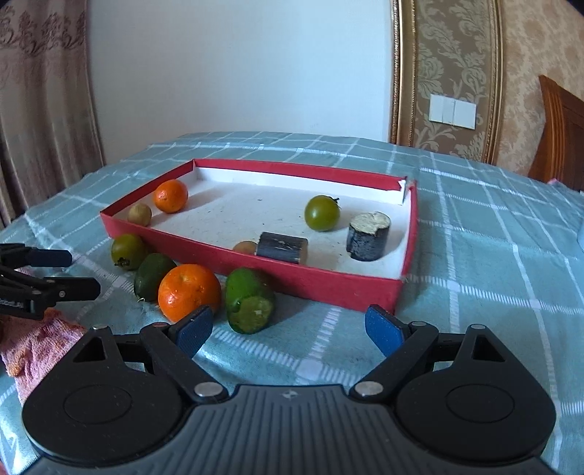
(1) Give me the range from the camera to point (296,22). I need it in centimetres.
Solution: 67.9 centimetres.
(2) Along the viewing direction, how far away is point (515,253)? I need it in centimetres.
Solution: 22.6 centimetres.
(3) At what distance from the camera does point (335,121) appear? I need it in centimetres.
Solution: 85.4 centimetres.
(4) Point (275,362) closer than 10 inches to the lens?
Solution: Yes.
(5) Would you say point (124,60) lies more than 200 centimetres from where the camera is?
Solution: No.
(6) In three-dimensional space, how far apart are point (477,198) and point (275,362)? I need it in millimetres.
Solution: 378 millimetres.
